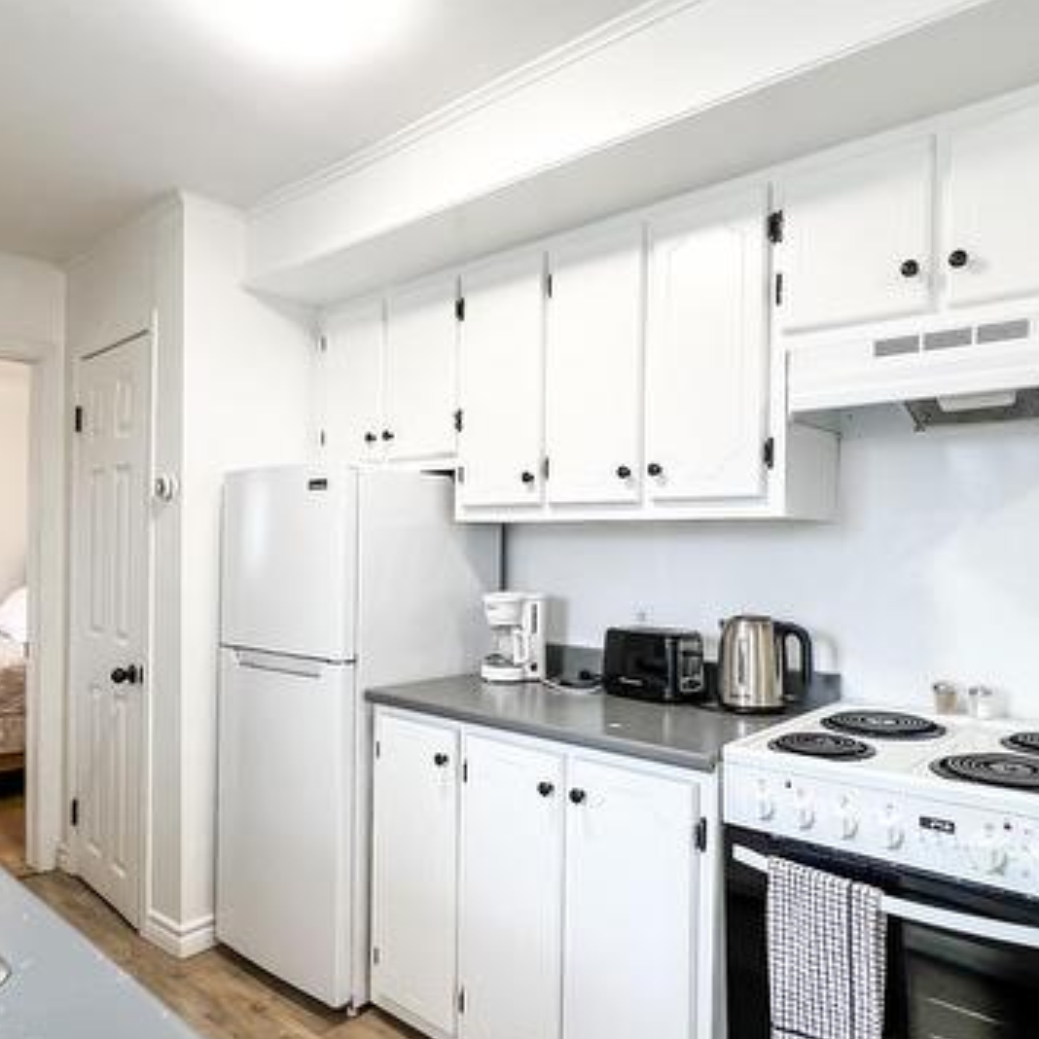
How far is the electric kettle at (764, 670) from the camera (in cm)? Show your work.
Edges: (764, 615), (764, 714)
Real size ≈ 25.0 cm
Size in the image = 714 − 615 = 99 px
Focal length ≈ 820 px
Depth = focal length × real size ÷ size in the image = 820 × 25.0 ÷ 99 = 207.1 cm
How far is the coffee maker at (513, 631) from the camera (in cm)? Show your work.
Edges: (513, 591), (513, 682)
Real size ≈ 28.2 cm
Size in the image = 682 − 591 = 91 px
Depth = focal length × real size ÷ size in the image = 820 × 28.2 ÷ 91 = 254.1 cm
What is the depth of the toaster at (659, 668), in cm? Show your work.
Edges: (602, 663), (705, 663)
Real size ≈ 28.2 cm
Size in the image = 705 − 602 = 103 px
Depth = focal length × real size ÷ size in the image = 820 × 28.2 ÷ 103 = 224.5 cm
